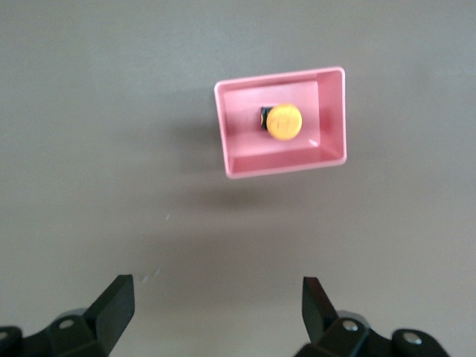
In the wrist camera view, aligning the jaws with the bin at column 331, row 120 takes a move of 0.13 m to the right and 0.11 m up.
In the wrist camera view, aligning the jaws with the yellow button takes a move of 0.06 m to the right and 0.10 m up.
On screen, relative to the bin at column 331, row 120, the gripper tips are lower.
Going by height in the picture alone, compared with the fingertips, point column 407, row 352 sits lower.
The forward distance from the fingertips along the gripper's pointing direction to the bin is 0.21 m.
